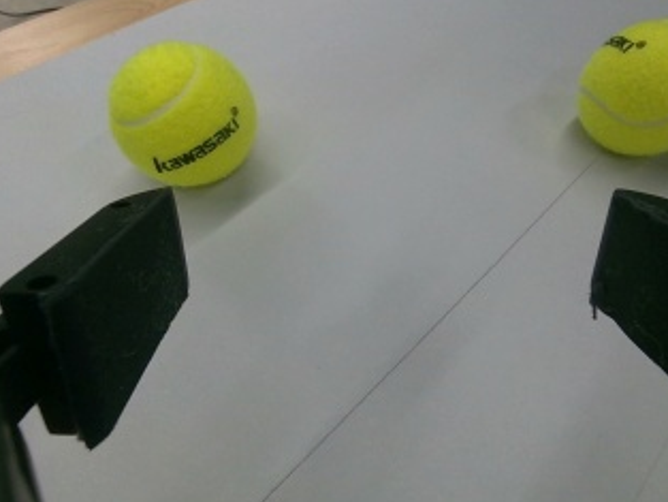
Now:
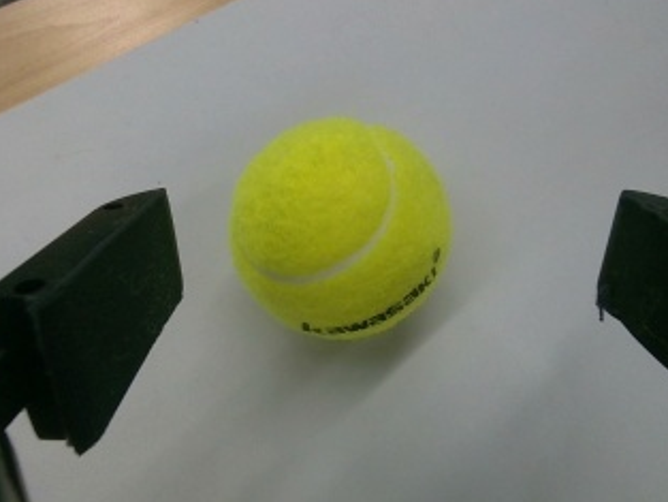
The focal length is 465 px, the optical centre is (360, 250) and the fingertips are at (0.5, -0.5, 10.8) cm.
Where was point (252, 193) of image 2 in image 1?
[116, 78]
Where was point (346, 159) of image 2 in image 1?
[169, 51]
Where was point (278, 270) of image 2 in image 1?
[129, 117]
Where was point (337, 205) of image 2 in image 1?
[161, 72]
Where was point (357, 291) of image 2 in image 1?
[178, 124]
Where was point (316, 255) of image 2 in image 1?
[150, 101]
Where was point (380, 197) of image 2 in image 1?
[189, 69]
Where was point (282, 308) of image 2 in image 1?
[136, 144]
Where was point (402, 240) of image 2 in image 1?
[203, 92]
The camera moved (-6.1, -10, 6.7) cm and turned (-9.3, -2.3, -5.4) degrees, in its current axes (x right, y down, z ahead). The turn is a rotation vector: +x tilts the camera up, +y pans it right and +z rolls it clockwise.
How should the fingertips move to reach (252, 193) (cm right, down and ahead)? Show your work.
Match in image 1: (116, 78)
Lens distortion: small
Without the rotation = (116, 78) rotated by (9.3, 2.3, 5.4) degrees = (142, -33)
Shift in y = -33 - 193 = -226 px
Pixels from centre = -33 - 250 = -283 px
Depth = (focal length × move down - pixels from centre × move ahead) / shift = (465 × (-10) - (-283) × 6.7) / (-226) = (-4650 - (-1896.1)) / (-226) = -2753.9 / (-226) = 12.2 cm
Right of the camera = (x - centre x) × depth / focal length = (252 - 360) × 12.2 / 465 = -2.8 cm
Down from the camera = (y - centre y) × depth / focal length = (193 - 250) × 12.2 / 465 = -1.5 cm
Offset = (right, down, depth) - fingertips = (-2.8, -1.5, 12.2) - (0.5, -0.5, 10.8) = (-3.3, -1.0, 1.4) cm
Would closing now pinch that exact spot? no
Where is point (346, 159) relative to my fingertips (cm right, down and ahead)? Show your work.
Match in image 1: (169, 51)
Lens distortion: small
Without the rotation = (169, 51) rotated by (9.3, 2.3, 5.4) degrees = (199, -60)
Shift in y = -60 - 159 = -219 px
Pixels from centre = -60 - 250 = -310 px
Depth = (focal length × move down - pixels from centre × move ahead) / shift = (465 × (-10) - (-310) × 6.7) / (-219) = (-4650 - (-2077)) / (-219) = -2573 / (-219) = 11.7 cm
Right of the camera = (x - centre x) × depth / focal length = (346 - 360) × 11.7 / 465 = -0.4 cm
Down from the camera = (y - centre y) × depth / focal length = (159 - 250) × 11.7 / 465 = -2.3 cm
Offset = (right, down, depth) - fingertips = (-0.4, -2.3, 11.7) - (0.5, -0.5, 10.8) = (-0.9, -1.8, 0.9) cm
Would closing now pinch that exact spot? maybe
